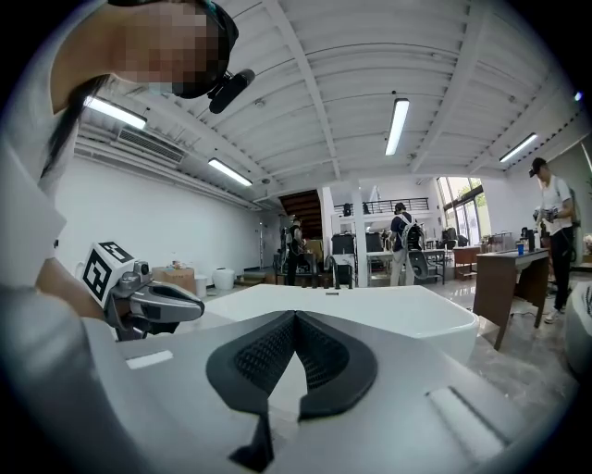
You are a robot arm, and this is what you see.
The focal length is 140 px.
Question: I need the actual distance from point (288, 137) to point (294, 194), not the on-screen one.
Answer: Approximately 215 cm.

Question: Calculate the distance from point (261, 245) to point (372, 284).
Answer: Best guess: 382 cm.

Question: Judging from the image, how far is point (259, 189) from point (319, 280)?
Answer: Just about 294 cm.

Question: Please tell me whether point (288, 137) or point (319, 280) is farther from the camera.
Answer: It would be point (319, 280).

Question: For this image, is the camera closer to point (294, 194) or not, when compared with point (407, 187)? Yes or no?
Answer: yes

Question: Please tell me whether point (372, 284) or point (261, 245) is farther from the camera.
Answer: The more distant is point (261, 245).

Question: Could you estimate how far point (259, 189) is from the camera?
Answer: I'd say 379 cm.

